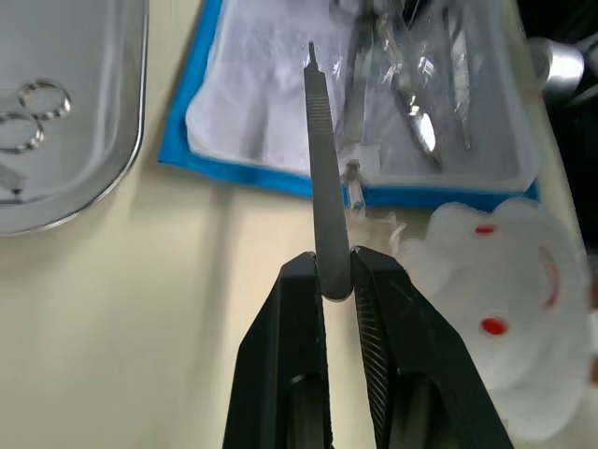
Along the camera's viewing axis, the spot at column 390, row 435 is sixty-six millimetres out.
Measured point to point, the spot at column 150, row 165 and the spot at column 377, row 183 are one hundred eight millimetres apart.
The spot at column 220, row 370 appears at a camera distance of one hundred forty-nine millimetres.
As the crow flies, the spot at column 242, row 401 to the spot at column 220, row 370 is ninety-nine millimetres.
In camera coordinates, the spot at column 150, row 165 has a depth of one hundred seventy-six millimetres.
